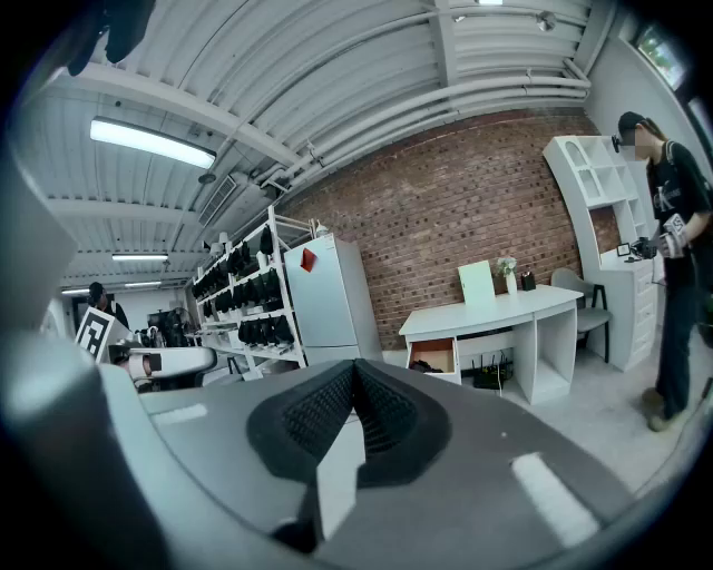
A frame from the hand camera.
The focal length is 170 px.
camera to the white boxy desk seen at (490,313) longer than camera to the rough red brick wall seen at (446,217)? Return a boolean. false
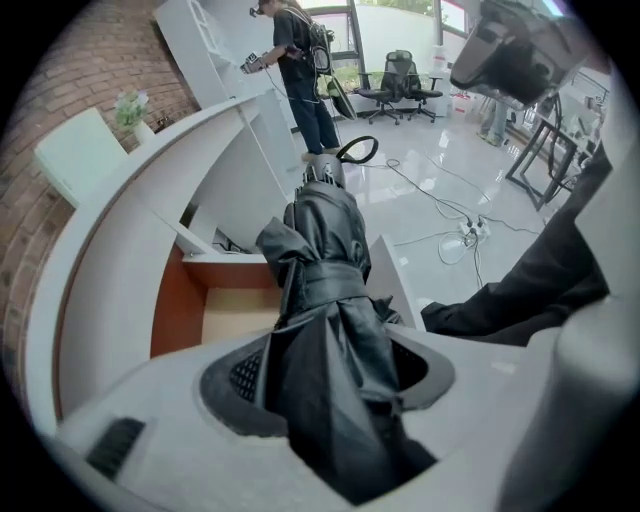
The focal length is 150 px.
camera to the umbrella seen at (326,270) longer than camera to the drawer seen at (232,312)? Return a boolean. false
